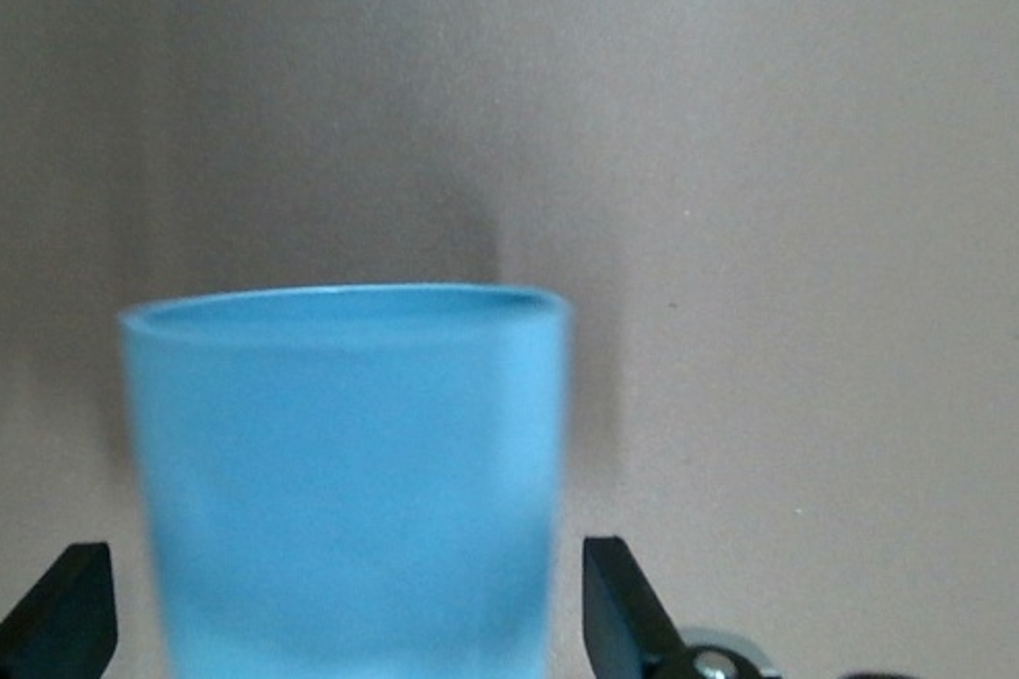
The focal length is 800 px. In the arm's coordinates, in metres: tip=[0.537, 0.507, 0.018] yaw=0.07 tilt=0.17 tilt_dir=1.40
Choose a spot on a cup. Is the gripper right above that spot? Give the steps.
Cup: pixel (347, 498)
Where the gripper would land: (350, 564)
Error right in the image: about 0.000 m
Error up in the image: about 0.019 m
Image right, in the arm's axes = (cos(yaw), sin(yaw)) = (cos(0.07), sin(0.07)) = (0.998, 0.070)
Image up, in the arm's axes = (-sin(yaw), cos(yaw)) = (-0.070, 0.998)
Move = error right * image right + error up * image up = 0.000 * (0.998, 0.070) + 0.019 * (-0.070, 0.998) = (-0.001, 0.019) m
Target = tip + move = (0.537, 0.507) + (-0.001, 0.019) = (0.536, 0.526) m
Length of the move = sqrt((-0.001)^2 + 0.019^2) = 0.019 m
Lined up (within 0.02 m)? 0.019 < 0.02, so yes
